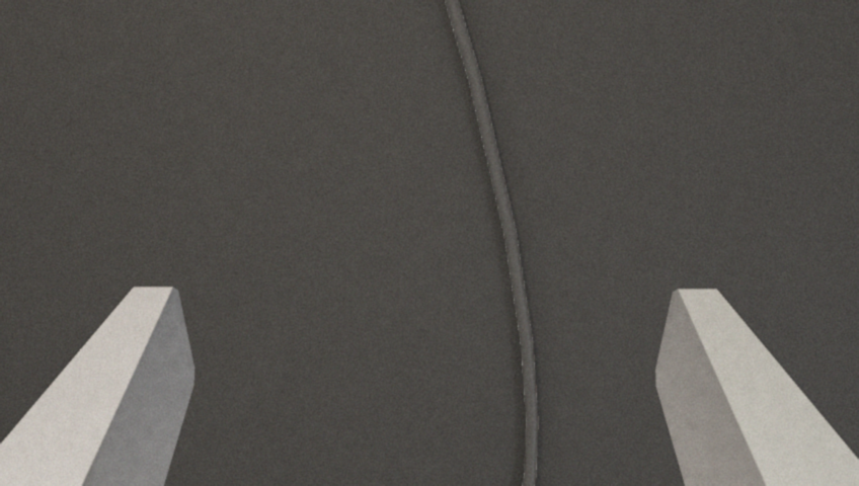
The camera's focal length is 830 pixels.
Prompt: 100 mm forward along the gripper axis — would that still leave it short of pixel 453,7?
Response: Yes.

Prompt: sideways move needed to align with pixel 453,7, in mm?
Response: 9 right

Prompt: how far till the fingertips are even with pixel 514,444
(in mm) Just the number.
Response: 125

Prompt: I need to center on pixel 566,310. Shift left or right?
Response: right

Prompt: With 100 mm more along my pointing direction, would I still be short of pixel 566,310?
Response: Yes.

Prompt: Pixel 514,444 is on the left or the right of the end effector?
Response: right

